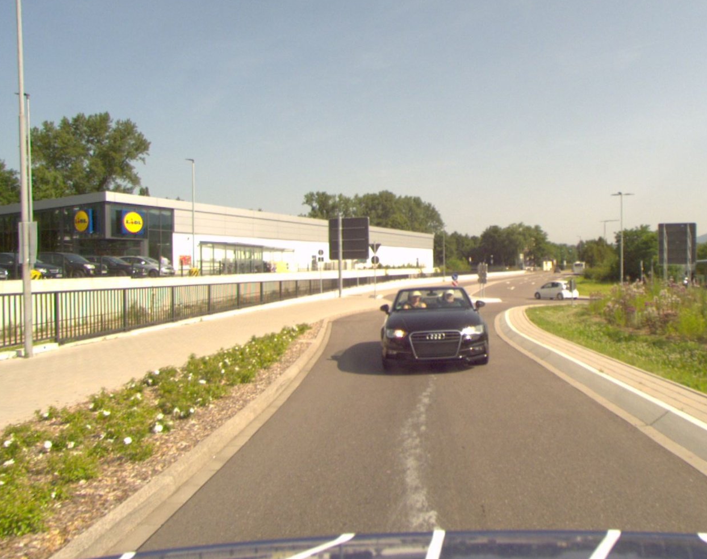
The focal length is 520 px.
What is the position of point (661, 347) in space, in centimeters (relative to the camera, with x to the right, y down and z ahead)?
(628, 138, 958)

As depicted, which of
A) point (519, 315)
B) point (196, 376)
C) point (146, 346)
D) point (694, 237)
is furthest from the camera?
point (694, 237)

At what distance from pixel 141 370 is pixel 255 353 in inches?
82.9

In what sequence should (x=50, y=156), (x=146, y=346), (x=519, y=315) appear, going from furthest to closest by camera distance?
(x=50, y=156), (x=519, y=315), (x=146, y=346)

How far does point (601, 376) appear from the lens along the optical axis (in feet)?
22.4

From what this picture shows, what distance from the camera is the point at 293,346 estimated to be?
41.7 feet

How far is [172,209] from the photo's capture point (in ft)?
168

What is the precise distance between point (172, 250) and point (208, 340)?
127ft

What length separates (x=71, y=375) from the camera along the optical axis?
10.5 m

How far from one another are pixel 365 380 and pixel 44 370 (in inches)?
257

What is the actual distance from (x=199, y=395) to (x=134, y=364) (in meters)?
4.54

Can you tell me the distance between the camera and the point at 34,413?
25.7 feet

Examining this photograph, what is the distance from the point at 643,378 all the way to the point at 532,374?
1.82 metres

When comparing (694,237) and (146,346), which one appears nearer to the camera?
(146,346)

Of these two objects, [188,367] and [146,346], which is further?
[146,346]

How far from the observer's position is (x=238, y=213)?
190 ft

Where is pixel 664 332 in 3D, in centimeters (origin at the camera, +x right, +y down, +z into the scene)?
(696, 118, 1054)

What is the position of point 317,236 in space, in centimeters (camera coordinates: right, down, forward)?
(-400, -576, 7043)

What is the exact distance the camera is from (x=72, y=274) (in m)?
26.5

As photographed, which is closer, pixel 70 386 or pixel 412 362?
pixel 412 362

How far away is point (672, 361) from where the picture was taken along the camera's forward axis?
8.56m

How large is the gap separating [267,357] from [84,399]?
304 centimetres

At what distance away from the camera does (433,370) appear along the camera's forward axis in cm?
886
